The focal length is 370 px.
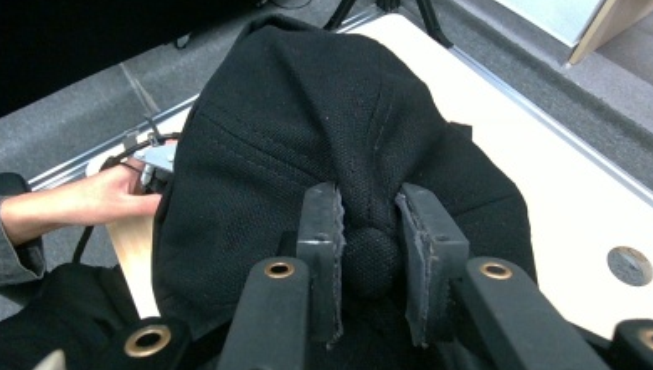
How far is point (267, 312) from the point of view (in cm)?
6.1

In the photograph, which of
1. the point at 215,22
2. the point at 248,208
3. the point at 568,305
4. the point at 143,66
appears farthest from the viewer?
the point at 215,22

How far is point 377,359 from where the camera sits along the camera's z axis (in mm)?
104

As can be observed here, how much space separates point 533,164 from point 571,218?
0.285 ft

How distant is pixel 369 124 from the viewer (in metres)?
0.122

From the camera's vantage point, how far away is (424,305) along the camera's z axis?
0.082 m

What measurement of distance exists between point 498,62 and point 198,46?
1.220 m

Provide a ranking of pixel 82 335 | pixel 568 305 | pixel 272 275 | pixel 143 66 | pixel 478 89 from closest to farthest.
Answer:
pixel 272 275
pixel 568 305
pixel 82 335
pixel 478 89
pixel 143 66

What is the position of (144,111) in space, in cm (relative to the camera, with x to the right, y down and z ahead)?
(-67.2, -27.3, 136.5)

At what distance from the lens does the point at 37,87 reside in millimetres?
1232

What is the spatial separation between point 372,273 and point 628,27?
1.981m

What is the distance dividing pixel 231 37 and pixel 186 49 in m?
0.191

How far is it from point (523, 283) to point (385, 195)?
0.052 m

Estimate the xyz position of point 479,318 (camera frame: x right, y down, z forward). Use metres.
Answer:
(0.027, 0.023, 0.063)

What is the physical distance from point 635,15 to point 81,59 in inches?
81.82

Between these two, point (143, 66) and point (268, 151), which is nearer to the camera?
point (268, 151)

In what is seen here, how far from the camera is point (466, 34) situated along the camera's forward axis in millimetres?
1519

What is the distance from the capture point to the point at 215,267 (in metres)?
0.123

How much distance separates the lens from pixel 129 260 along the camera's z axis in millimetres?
464

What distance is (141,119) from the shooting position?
134.5 centimetres

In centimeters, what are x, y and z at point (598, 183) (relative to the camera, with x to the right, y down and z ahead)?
(36.8, -0.2, 47.8)

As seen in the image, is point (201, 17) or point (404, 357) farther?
point (201, 17)

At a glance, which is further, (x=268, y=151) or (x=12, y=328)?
(x=12, y=328)
